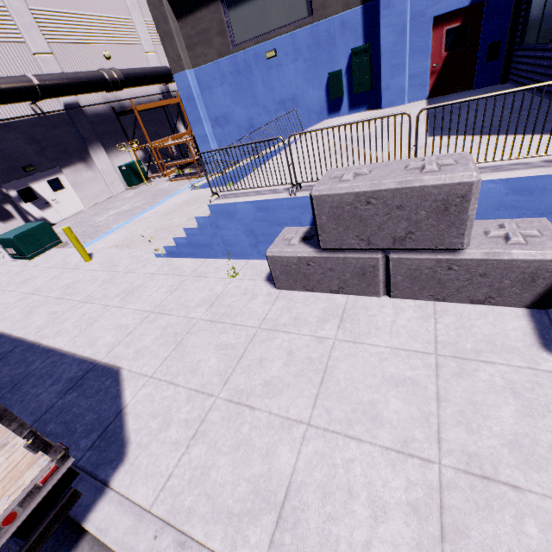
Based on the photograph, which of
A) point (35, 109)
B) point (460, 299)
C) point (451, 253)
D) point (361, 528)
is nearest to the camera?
point (361, 528)

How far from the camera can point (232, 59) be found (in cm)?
1312

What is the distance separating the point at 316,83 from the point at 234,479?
1455 cm

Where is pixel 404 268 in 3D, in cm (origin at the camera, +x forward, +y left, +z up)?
(395, -185, 11)

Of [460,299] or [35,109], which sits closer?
[460,299]

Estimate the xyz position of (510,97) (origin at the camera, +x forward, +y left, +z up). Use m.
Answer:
(7.73, -6.56, 4.99)

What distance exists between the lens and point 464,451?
8.25ft

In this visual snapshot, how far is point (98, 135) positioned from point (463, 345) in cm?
2175

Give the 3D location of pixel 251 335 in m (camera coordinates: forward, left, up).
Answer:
(4.39, 0.39, -0.94)

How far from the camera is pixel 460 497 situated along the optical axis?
2.27 m

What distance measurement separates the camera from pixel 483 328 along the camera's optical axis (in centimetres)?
352

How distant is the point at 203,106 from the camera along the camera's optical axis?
14.9 meters

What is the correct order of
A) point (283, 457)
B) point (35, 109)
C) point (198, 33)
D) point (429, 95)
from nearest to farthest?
point (283, 457)
point (429, 95)
point (198, 33)
point (35, 109)

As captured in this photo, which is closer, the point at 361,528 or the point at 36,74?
the point at 361,528

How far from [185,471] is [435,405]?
2.72 metres

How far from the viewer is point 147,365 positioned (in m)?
4.38

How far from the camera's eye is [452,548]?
6.72ft

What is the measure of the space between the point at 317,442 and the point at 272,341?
5.12 ft

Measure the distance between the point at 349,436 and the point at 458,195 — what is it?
2914 mm

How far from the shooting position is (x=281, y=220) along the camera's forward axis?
5477 mm

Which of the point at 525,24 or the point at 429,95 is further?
the point at 429,95

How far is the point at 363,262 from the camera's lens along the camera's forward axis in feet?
13.6

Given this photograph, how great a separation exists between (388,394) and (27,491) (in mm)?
3296
